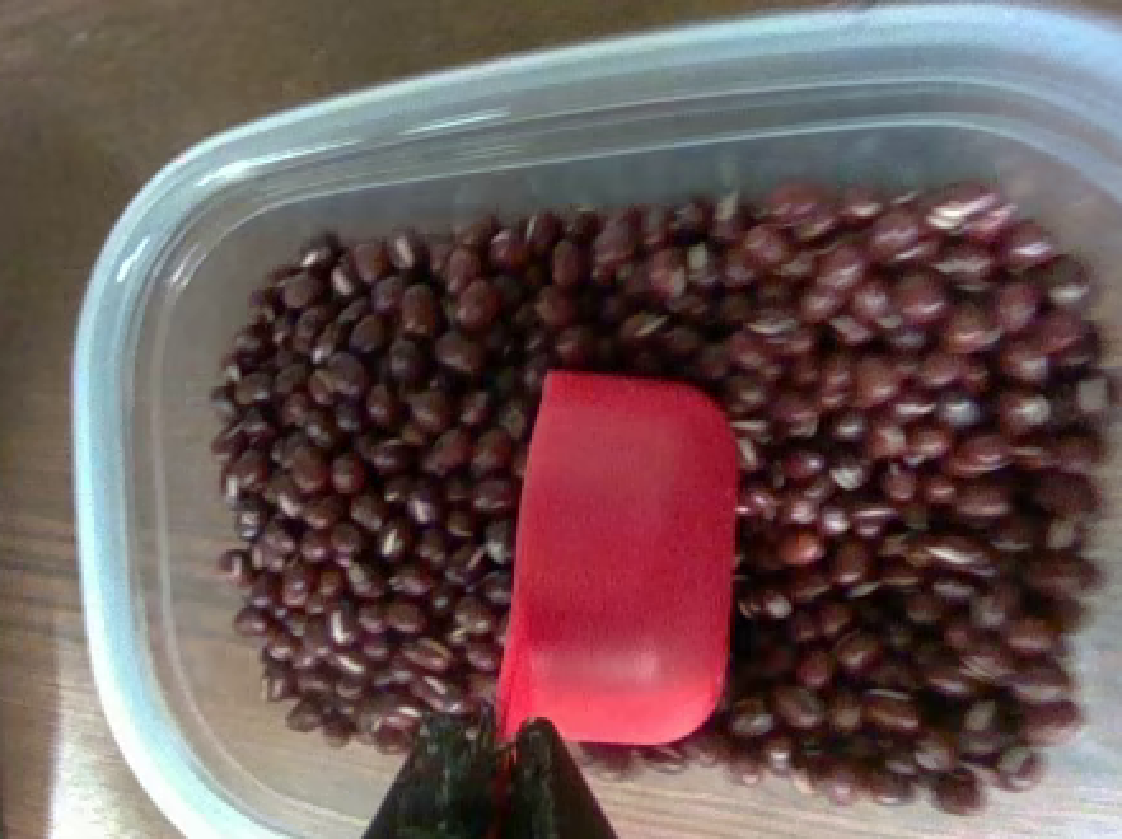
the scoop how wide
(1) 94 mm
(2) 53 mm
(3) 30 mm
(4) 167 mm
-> 3
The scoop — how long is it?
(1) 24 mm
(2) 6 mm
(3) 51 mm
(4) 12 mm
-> 3
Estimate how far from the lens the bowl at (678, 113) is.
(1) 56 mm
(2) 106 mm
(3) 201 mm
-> 2
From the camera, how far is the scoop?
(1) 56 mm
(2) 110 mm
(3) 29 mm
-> 2
